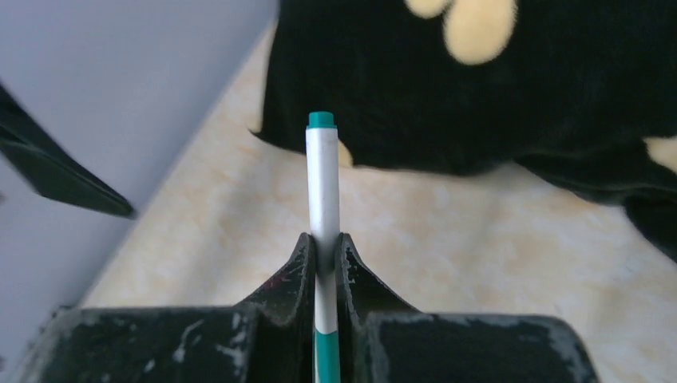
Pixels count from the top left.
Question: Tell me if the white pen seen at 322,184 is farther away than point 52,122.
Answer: no

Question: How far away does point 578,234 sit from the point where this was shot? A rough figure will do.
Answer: about 272 mm

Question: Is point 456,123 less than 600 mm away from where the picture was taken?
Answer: yes

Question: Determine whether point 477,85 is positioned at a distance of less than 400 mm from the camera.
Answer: yes

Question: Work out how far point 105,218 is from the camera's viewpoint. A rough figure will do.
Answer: about 592 mm

